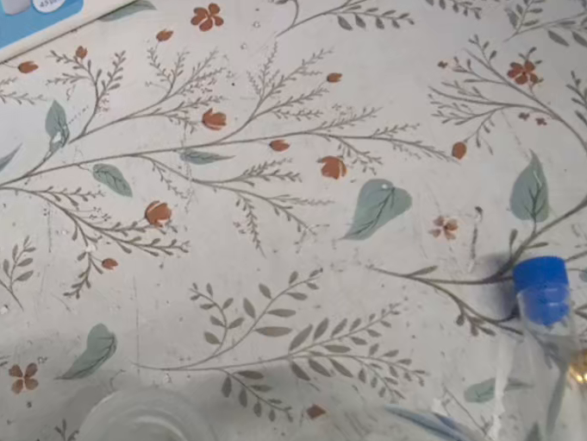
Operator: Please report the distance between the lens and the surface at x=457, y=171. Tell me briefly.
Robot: 28.8 cm or so.
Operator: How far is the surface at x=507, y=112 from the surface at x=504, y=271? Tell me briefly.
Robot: Just about 7.3 cm.
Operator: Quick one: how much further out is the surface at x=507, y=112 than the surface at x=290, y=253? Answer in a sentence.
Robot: The surface at x=507, y=112 is farther by 5.5 cm.
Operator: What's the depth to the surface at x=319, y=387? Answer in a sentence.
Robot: It's 22.6 cm away.
